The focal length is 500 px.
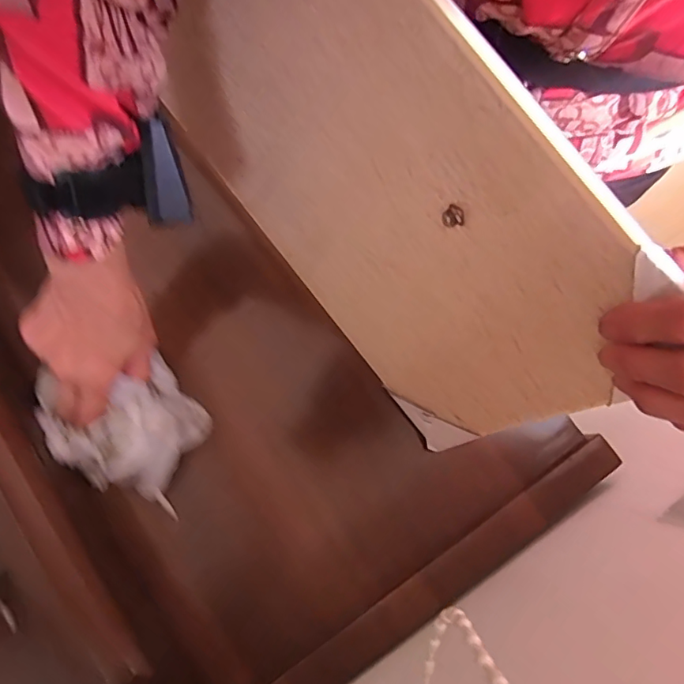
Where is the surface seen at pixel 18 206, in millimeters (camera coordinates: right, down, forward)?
(-365, -153, 570)

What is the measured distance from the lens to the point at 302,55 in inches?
11.49

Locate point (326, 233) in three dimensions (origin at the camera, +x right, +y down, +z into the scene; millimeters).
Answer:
(-11, -78, 364)

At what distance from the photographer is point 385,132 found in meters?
0.27

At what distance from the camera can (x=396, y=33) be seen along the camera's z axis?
0.24m

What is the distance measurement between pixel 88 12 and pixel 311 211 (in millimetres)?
167

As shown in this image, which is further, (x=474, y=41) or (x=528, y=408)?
(x=528, y=408)

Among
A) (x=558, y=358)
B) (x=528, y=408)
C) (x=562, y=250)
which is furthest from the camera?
(x=528, y=408)

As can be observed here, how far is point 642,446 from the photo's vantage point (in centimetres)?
42.9

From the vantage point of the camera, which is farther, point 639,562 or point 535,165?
point 639,562

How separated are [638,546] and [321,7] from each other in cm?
41.8

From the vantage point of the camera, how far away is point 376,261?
34.5 cm

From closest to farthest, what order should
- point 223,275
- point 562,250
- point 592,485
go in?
point 562,250, point 592,485, point 223,275

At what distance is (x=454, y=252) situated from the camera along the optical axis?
29.0 centimetres

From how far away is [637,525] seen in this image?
0.39m

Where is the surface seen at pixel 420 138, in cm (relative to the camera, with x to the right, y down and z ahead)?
(4.1, -10.5, 26.2)

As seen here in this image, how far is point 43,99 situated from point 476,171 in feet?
0.78

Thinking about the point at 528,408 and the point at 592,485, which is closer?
the point at 528,408

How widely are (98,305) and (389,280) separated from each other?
0.21 meters

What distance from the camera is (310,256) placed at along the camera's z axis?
0.40 m

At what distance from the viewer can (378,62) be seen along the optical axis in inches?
9.97

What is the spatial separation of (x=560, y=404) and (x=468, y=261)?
10.1 cm

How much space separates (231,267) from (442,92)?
0.42 m
